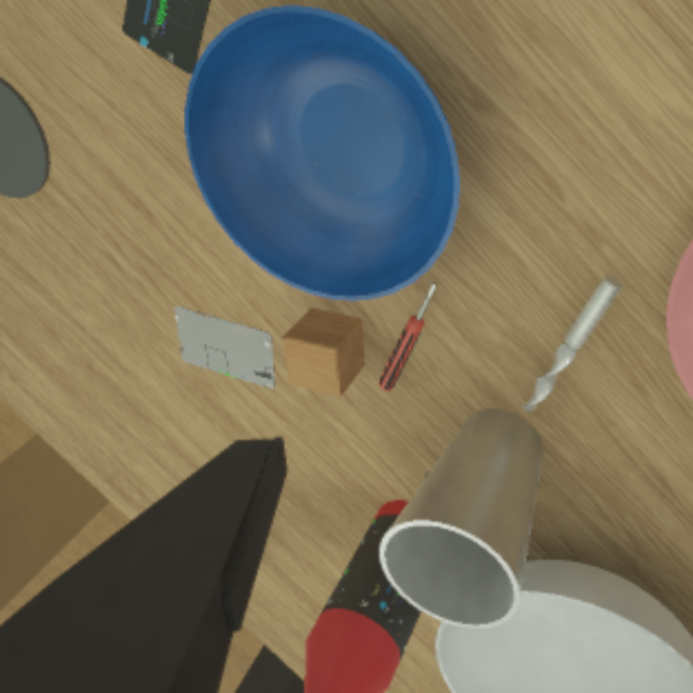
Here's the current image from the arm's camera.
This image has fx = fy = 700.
The depth of the cube at (325, 352) is 46.0 centimeters.
Measured from the camera, the closer of the spot at pixel (343, 412) and the bowl at (323, 152) is the bowl at (323, 152).
The screwdriver at (405, 345) lies at roughly 46.5 centimeters from the camera.
Going straight from the cup at (478, 507) to the screwdriver at (405, 345) covers 11.9 centimeters.
The 3D distance between the cube at (325, 352) and the bowl at (323, 152) comes to 12.8 centimeters.
The camera's distance to the spot at pixel (23, 387) is greater than its distance to the cup at (478, 507) by 33.3 centimeters.
From the camera's viewpoint, the closer of the spot at pixel (316, 598) and the spot at pixel (296, 360) is the spot at pixel (296, 360).
